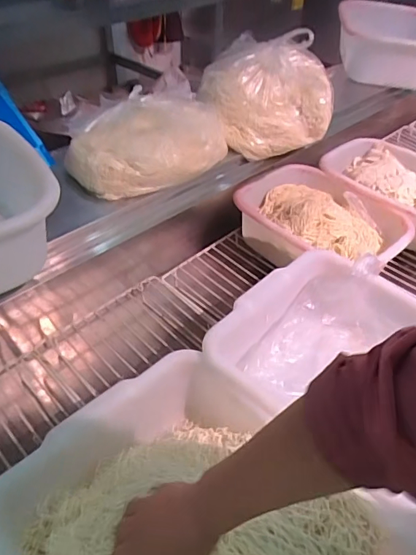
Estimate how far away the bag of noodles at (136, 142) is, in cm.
82.3
